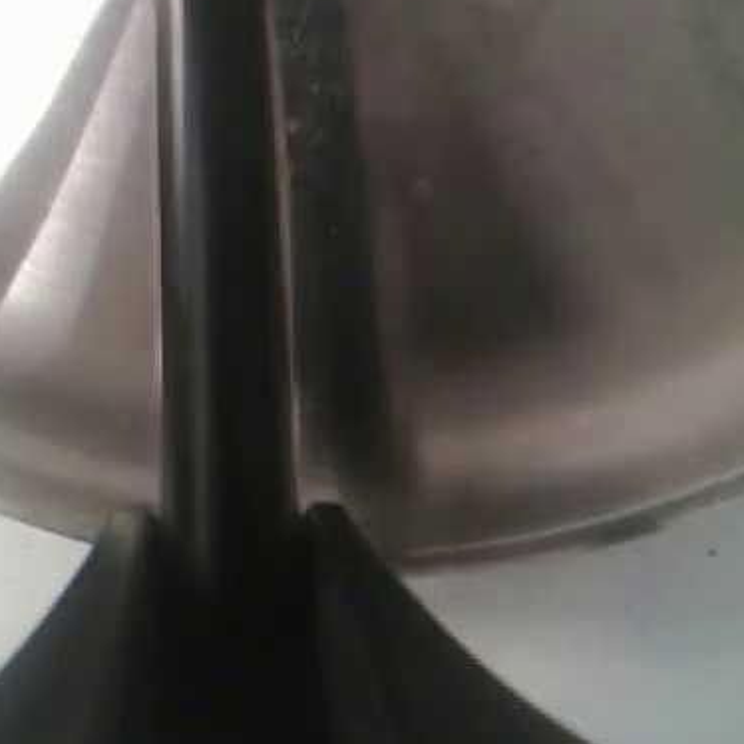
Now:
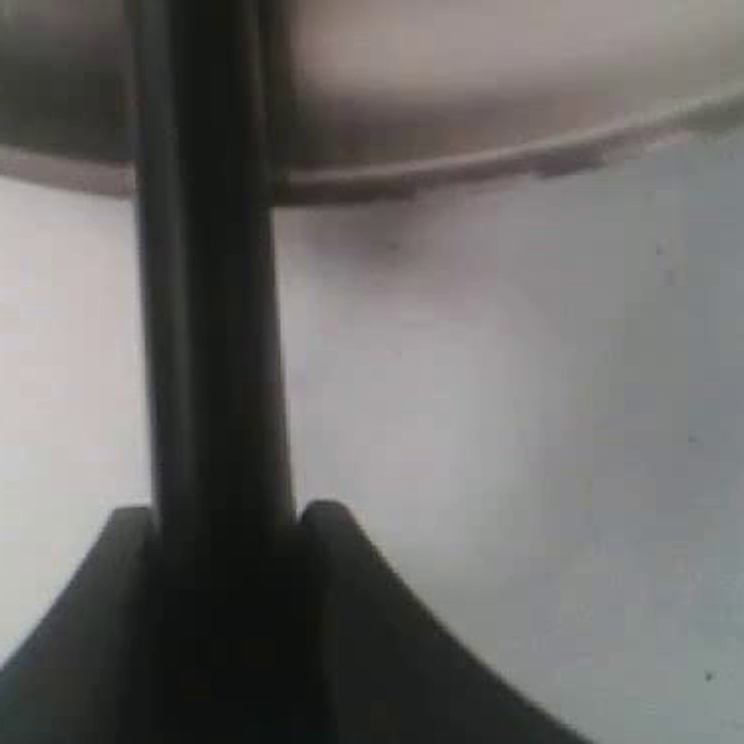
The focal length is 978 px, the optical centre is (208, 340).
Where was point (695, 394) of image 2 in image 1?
[676, 742]
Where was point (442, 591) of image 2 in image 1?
out of view
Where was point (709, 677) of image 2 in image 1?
out of view
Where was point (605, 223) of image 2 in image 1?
[583, 600]
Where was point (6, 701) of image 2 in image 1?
on the gripper
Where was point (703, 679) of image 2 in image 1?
out of view
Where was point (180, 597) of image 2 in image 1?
on the gripper
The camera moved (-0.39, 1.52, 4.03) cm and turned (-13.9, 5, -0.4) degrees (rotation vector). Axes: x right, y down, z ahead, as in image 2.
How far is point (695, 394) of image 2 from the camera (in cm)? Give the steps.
Match in image 1: (676, 742)
Lens distortion: small
Without the rotation = (676, 742) rotated by (13.9, -5, 0.4) degrees = (547, 479)
Parallax in x = 547 - 695 = -148 px
Pixels from centre = 547 - 208 = 339 px
Depth = (focal length * move right - pixels from centre * move ahead) / parallax = (978 * (-0.39) - 339 * 4.03) / (-148) = (-381.42 - 1366.17) / (-148) = -1747.59 / (-148) = 11.8 cm
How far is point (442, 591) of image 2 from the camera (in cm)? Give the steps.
Match in image 1: out of view, so can't triangulate
Depth: about 13.3 cm
